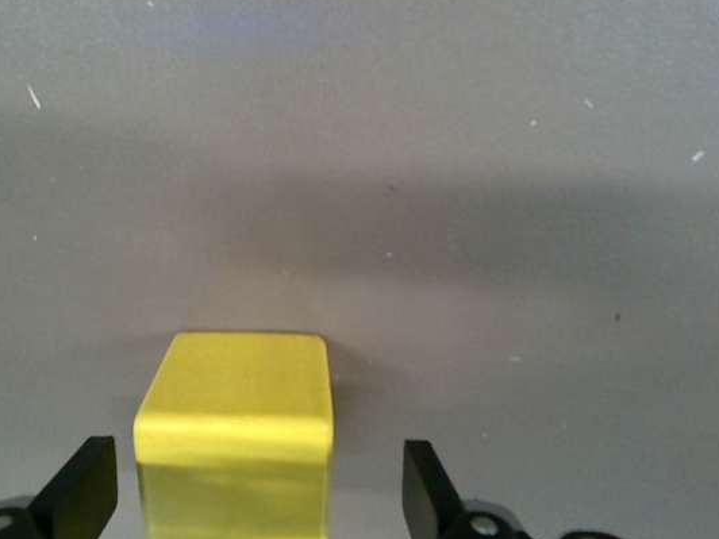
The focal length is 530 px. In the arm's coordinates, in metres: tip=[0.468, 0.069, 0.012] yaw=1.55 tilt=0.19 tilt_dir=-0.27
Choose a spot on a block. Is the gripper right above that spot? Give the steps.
Block: pixel (235, 459)
Spot straight below the gripper: (264, 455)
Error right in the image ≈ -0.003 m
Error up in the image ≈ 0.025 m
Image right, in the arm's axes = (cos(yaw), sin(yaw)) = (cos(1.55), sin(1.55)) = (0.021, 1.000)
Image up, in the arm's axes = (-sin(yaw), cos(yaw)) = (-1.000, 0.021)
Move = error right × image right + error up × image up = -0.003 × (0.021, 1.000) + 0.025 × (-1.000, 0.021) = (-0.025, -0.002) m
Goal = tip + move = (0.468, 0.069) + (-0.025, -0.002) = (0.443, 0.067) m
Distance to move = √((-0.025)² + (-0.002)²) = 0.025 m
Lined up (within 0.02 m)? 0.025 ≥ 0.02, so no
